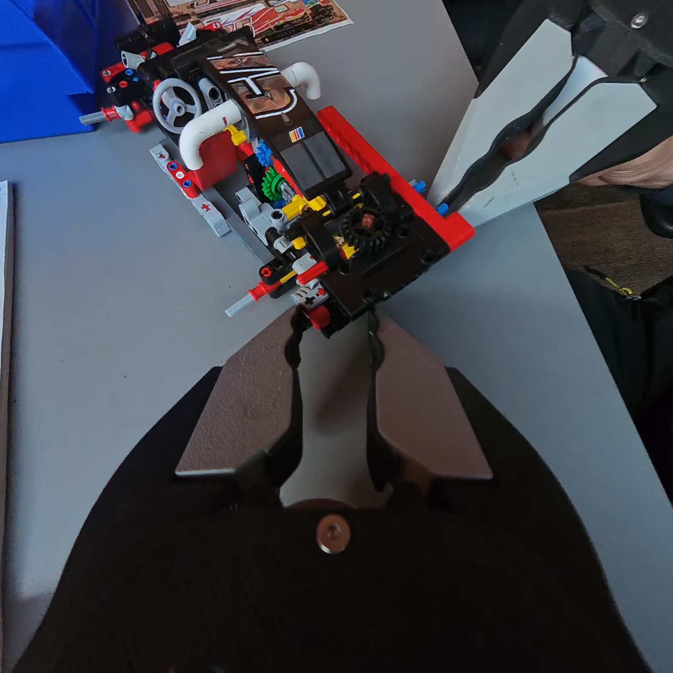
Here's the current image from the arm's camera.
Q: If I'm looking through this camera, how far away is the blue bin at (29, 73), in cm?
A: 16.0
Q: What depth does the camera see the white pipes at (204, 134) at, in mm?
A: 124
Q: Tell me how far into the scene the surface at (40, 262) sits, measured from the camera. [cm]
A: 16.9
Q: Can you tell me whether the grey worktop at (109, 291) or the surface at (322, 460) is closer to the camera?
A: surface at (322, 460)
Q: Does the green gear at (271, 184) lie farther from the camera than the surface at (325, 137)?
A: yes
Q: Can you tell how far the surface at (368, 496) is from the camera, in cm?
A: 13.7
